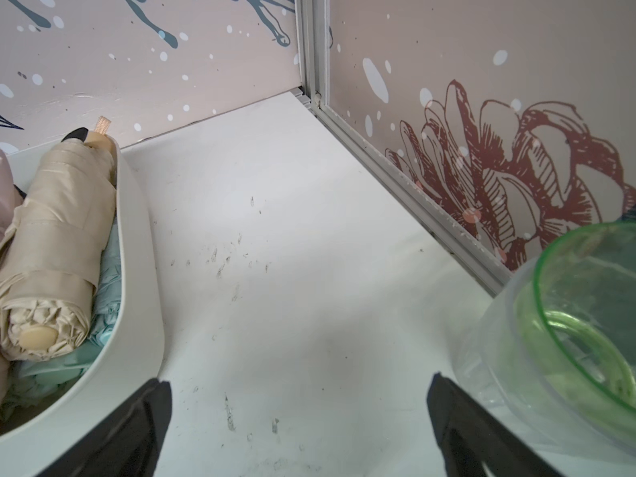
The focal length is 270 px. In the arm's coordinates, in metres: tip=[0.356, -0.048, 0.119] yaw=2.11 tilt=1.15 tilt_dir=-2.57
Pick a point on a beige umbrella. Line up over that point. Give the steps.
Beige umbrella: pixel (49, 256)
Spot straight below the gripper: (309, 430)
Error right in the image ≈ -0.140 m
Error up in the image ≈ 0.065 m
Image right, in the arm's axes = (cos(yaw), sin(yaw)) = (cos(2.11), sin(2.11)) = (-0.513, 0.858)
Image up, in the arm's axes = (-sin(yaw), cos(yaw)) = (-0.858, -0.513)
Move = error right × image right + error up × image up = -0.140 × (-0.513, 0.858) + 0.065 × (-0.858, -0.513) = (0.016, -0.153) m
New position = tip + move = (0.356, -0.048) + (0.016, -0.153) = (0.372, -0.201) m
Distance to move = √(0.016² + (-0.153)²) = 0.154 m
Already lined up (within 0.02 m)? 0.154 ≥ 0.02, so no
